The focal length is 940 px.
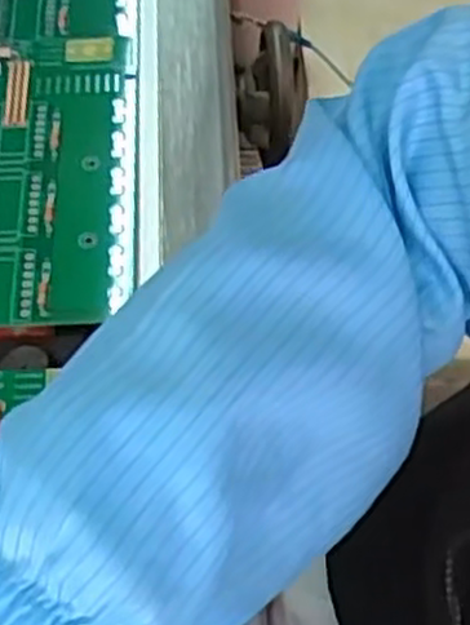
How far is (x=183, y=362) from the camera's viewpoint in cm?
28.4

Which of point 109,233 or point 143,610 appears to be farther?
point 109,233

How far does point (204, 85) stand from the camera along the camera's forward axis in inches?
18.50

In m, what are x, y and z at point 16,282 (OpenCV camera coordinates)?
(-0.099, -0.014, 0.421)

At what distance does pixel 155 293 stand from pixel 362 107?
103mm

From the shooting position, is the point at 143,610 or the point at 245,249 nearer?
the point at 143,610

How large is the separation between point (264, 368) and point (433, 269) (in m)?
0.084

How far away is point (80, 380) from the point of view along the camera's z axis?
0.288 meters

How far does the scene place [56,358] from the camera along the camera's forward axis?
0.476 m

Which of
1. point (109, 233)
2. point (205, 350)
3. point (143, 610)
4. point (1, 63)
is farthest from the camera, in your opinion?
point (1, 63)

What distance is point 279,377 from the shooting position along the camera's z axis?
11.53 inches

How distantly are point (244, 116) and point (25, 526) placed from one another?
1.175 feet

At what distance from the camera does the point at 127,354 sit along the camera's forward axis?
0.290 m

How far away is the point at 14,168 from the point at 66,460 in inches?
8.99

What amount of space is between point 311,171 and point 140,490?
129 mm

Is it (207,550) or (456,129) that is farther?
(456,129)

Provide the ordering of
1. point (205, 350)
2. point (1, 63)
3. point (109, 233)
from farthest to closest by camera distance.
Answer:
point (1, 63) > point (109, 233) > point (205, 350)

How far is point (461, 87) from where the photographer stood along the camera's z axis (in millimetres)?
306

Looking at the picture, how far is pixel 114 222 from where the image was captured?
1.446ft

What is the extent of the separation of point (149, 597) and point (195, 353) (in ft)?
0.237

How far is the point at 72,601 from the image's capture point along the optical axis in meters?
0.258

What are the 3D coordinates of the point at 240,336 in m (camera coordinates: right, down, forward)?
(0.001, 0.007, 0.294)

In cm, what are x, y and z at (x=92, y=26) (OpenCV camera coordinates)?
(-7.8, -15.6, 50.8)
